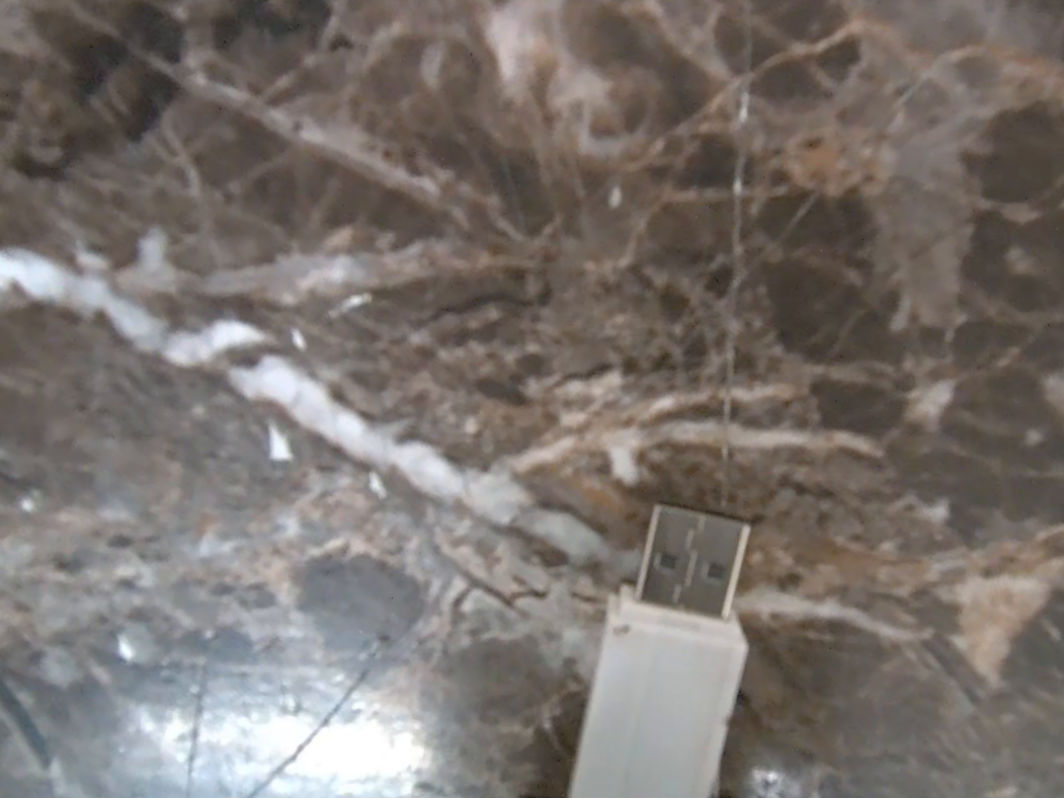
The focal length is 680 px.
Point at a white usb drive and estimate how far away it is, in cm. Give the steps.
Pixel: (673, 638)
Edges: (588, 698), (726, 728)
Size in pixels = sqrt((726 - 588)^2 + (728 - 698)^2) = 141 px
Real size: about 1.8 cm
Depth = focal length * real size / size in pixels = 680 * 1.8 / 141 = 8.7 cm
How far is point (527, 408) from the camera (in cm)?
8.5
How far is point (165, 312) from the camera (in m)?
0.08
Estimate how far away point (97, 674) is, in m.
0.09
